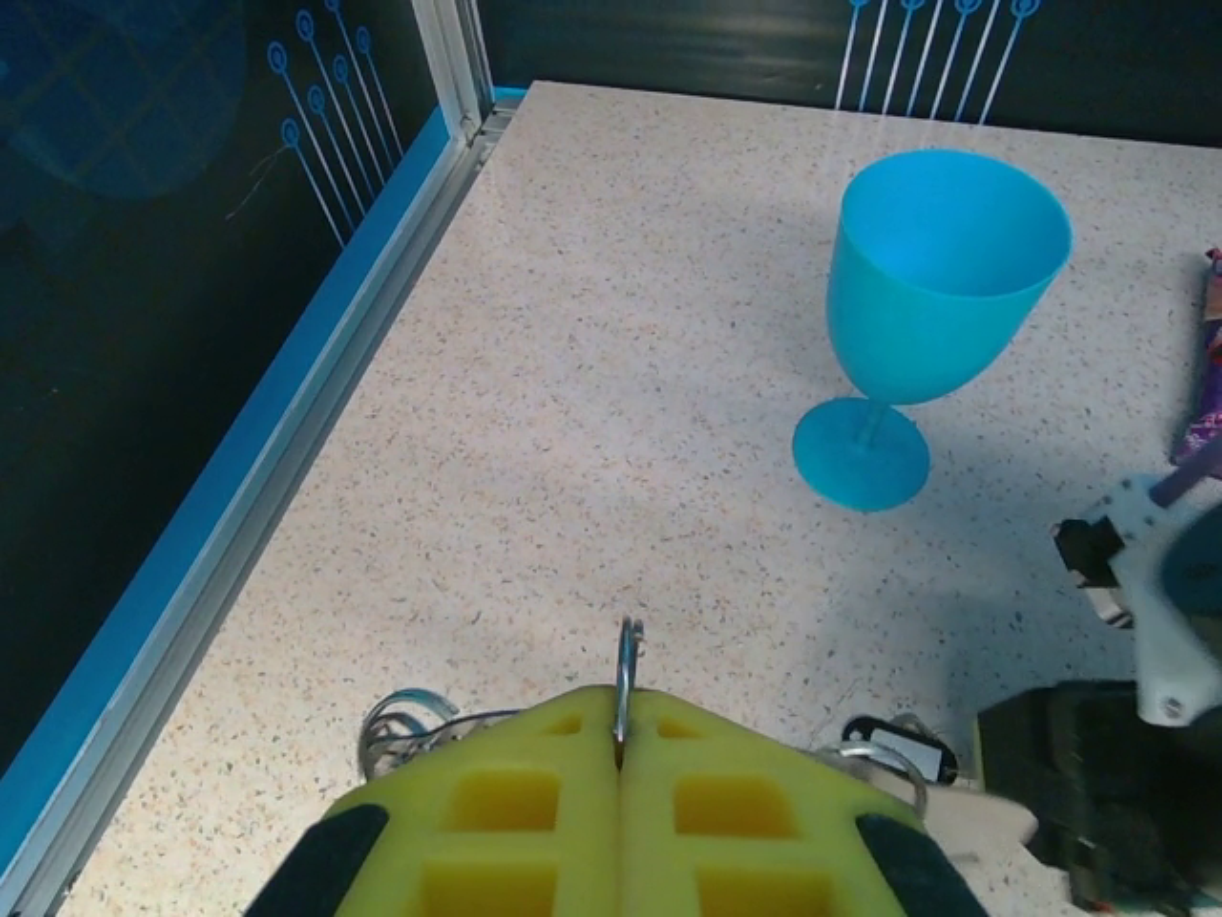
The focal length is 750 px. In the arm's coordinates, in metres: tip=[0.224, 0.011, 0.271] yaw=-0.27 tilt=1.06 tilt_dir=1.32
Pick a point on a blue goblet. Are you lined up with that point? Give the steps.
Blue goblet: pixel (940, 266)
Where the gripper would land if it went straight down: (643, 883)
Gap right in the picture ≈ 0.133 m
Gap up in the picture ≈ 0.226 m
Picture right, in the arm's axes = (cos(yaw), sin(yaw)) = (cos(-0.27), sin(-0.27)) = (0.964, -0.267)
Picture up, in the arm's axes = (-sin(yaw), cos(yaw)) = (0.267, 0.964)
Move = gap right × picture right + gap up × picture up = 0.133 × (0.964, -0.267) + 0.226 × (0.267, 0.964) = (0.189, 0.182) m
New position = tip + move = (0.224, 0.011) + (0.189, 0.182) = (0.413, 0.193) m
Distance to move = √(0.189² + 0.182²) = 0.262 m
Lined up (within 0.02 m)? 0.262 ≥ 0.02, so no
